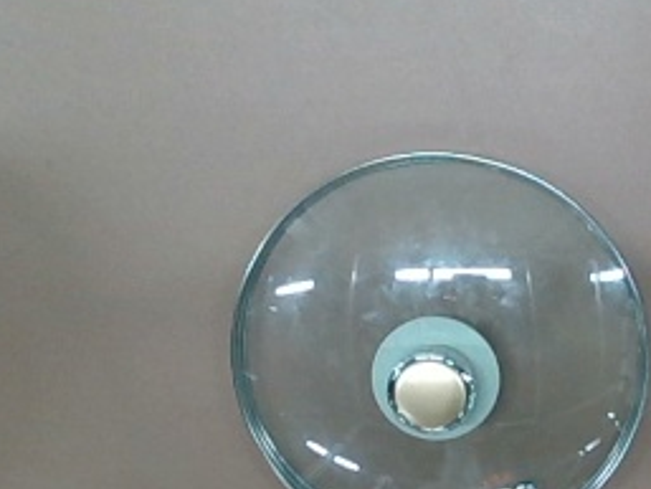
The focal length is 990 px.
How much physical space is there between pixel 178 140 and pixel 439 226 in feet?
0.499

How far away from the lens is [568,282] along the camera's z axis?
54.0 cm

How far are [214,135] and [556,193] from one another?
192mm

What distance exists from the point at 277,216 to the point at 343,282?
0.052m

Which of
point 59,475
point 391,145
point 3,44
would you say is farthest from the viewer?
point 59,475

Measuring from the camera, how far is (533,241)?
540mm

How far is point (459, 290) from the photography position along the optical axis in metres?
0.554

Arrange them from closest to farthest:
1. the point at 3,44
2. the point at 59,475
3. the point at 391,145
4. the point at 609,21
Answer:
1. the point at 609,21
2. the point at 391,145
3. the point at 3,44
4. the point at 59,475

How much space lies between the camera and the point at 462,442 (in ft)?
1.861

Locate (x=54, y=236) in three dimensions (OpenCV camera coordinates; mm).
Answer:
(-152, -3, 600)

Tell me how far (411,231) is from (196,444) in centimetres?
18.5

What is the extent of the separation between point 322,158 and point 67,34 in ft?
0.502

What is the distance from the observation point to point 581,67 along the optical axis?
520mm

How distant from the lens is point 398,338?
53.8 centimetres

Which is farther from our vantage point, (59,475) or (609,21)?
(59,475)

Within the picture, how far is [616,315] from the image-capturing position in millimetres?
536

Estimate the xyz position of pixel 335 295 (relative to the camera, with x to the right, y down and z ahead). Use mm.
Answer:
(7, 29, 570)

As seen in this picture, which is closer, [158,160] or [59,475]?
[158,160]

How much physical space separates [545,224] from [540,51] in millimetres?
92

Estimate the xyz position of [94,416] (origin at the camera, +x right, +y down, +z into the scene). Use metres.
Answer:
(-0.136, 0.104, 0.614)

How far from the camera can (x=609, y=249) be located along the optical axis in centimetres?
53.1

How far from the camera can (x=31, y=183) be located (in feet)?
1.960

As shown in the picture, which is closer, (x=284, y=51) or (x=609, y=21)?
(x=609, y=21)
